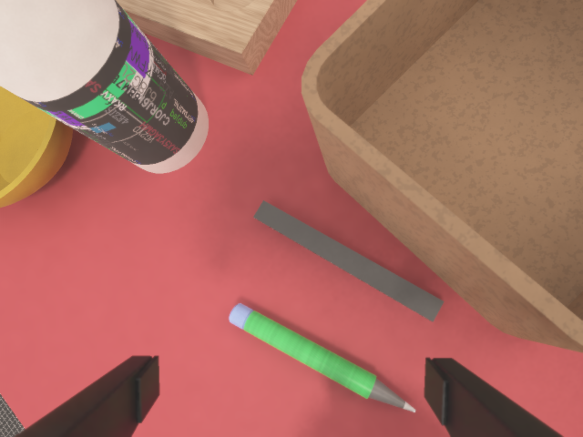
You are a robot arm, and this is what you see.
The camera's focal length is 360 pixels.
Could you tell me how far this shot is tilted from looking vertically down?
18 deg
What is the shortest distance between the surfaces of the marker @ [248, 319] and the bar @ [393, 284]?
35 mm
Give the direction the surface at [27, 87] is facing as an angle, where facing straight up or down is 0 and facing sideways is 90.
90 deg
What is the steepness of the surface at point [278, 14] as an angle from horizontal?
90 deg
